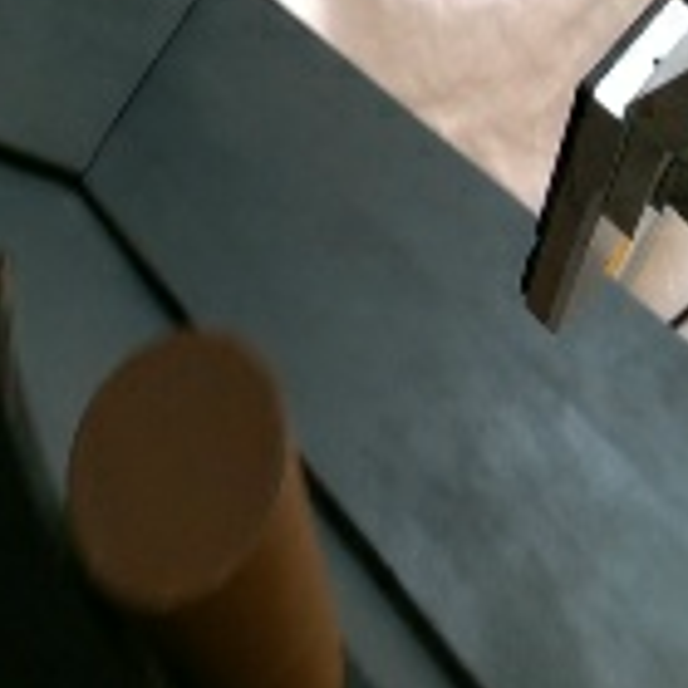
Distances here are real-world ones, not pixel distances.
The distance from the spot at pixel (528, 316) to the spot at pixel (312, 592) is 291 mm.
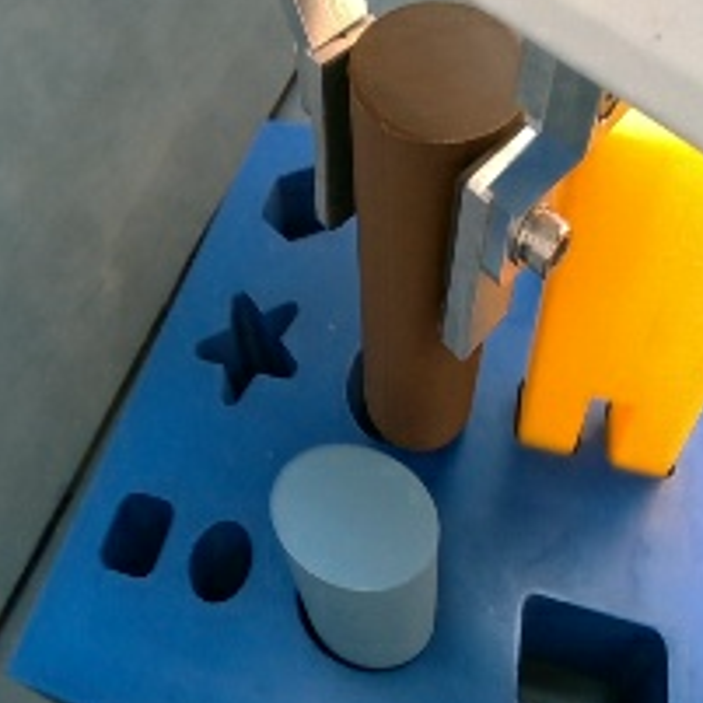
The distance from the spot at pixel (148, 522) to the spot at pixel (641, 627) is 175 mm.
